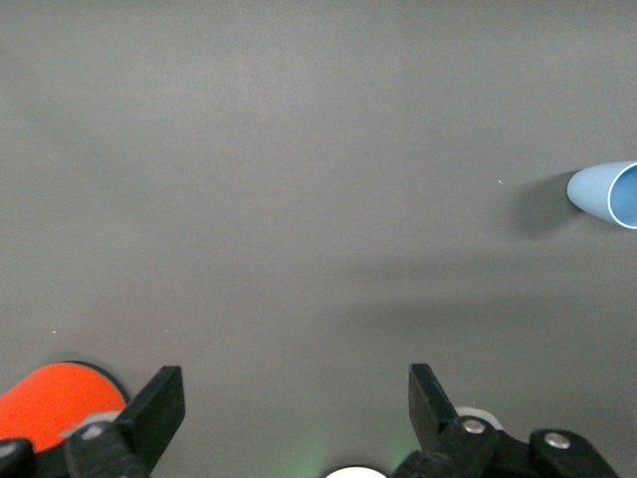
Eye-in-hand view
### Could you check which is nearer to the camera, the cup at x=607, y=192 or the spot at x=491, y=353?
the cup at x=607, y=192

